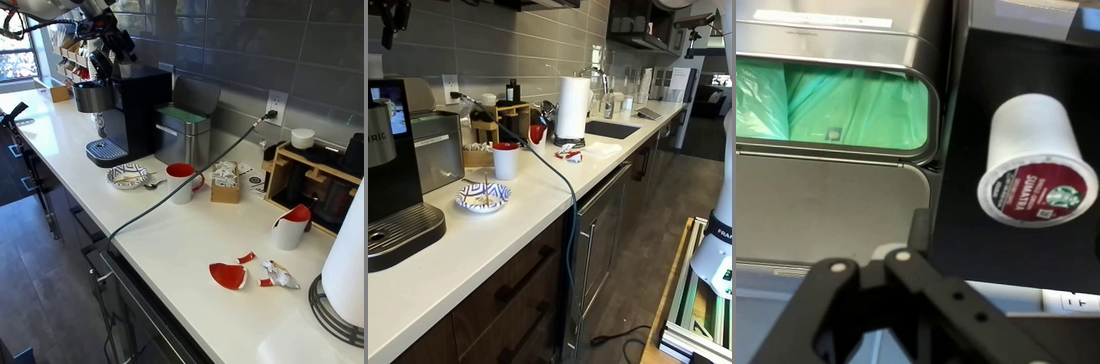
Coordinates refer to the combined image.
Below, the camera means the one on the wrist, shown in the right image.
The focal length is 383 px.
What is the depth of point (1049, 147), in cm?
14.8
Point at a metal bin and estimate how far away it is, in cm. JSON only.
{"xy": [841, 49], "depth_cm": 31.2}
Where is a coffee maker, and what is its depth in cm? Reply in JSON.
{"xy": [1045, 255], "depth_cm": 27.9}
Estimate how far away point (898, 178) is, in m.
0.384
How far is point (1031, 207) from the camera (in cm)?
16.9
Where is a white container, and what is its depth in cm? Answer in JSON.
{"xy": [1037, 157], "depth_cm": 14.6}
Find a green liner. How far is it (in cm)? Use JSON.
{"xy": [856, 112], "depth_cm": 42.1}
